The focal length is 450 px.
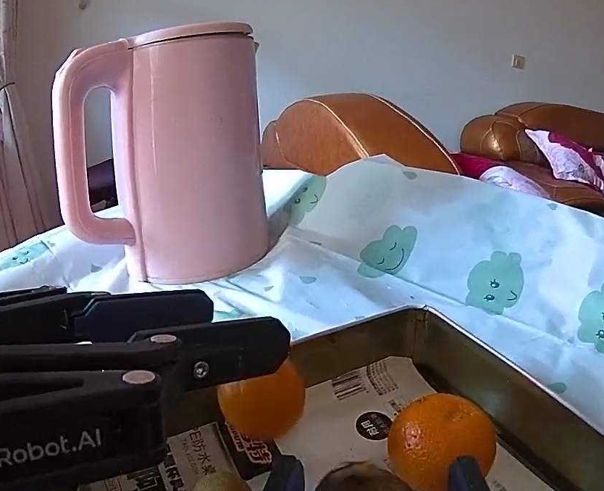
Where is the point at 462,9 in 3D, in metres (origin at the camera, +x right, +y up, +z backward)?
(0.866, 1.486, -2.302)

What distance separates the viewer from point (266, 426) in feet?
0.564

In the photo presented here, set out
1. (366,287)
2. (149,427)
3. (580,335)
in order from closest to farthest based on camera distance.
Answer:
(149,427)
(580,335)
(366,287)

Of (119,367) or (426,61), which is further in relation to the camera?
(426,61)

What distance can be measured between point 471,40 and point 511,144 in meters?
0.727

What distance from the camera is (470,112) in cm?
254.5

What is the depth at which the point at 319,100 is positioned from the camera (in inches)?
57.16

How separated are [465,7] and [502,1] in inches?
11.16

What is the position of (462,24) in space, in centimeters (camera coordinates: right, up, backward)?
(87.7, 139.3, -234.2)

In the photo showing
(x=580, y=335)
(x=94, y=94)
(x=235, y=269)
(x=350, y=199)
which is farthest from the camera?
(x=94, y=94)

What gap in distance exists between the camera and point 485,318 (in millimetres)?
294

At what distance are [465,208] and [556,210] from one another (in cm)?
8.0

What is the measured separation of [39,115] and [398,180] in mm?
2207

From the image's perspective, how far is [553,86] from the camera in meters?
2.576

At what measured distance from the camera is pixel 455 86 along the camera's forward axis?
8.112 feet

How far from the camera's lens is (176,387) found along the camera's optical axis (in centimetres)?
10.7

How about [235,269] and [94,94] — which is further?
[94,94]

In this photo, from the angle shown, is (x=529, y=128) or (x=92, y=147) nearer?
(x=92, y=147)

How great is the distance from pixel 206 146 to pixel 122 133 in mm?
73

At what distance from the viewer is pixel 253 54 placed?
1.195 ft

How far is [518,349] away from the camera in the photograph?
0.848 ft

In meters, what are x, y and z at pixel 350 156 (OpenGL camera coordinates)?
(0.131, 0.260, -1.266)

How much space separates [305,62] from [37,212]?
152.5 centimetres
